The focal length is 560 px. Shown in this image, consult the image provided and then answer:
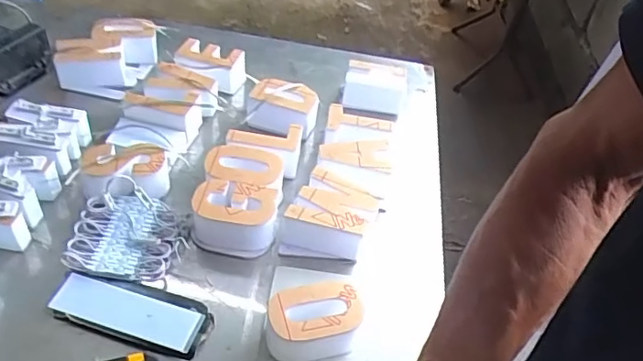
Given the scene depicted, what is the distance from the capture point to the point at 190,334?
49.9 centimetres

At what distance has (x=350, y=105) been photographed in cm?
76.9

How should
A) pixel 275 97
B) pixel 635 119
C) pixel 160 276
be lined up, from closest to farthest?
pixel 635 119, pixel 160 276, pixel 275 97

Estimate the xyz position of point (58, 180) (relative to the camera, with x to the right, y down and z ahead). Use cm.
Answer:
(-27.1, 0.0, 57.7)

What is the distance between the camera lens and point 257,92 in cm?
71.3

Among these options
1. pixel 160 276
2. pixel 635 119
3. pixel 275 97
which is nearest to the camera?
pixel 635 119

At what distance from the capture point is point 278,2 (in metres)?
2.522

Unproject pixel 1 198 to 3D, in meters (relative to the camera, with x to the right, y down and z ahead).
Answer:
(-0.309, 0.017, 0.542)

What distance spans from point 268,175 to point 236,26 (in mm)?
1838

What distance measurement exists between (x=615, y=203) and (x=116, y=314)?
0.418m

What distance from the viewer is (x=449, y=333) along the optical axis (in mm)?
372

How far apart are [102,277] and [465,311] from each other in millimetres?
341

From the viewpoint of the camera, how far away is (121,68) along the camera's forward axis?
74.1 cm

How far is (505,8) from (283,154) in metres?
2.019

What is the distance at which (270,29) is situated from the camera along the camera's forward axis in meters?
2.378

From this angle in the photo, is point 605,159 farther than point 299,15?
No

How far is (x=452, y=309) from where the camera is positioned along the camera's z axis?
38.1 cm

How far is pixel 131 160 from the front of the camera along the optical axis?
1.955 feet

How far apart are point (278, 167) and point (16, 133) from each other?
0.930 feet

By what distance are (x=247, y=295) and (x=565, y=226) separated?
31.1cm

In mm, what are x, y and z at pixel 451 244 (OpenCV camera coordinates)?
(378, 186, 1637)
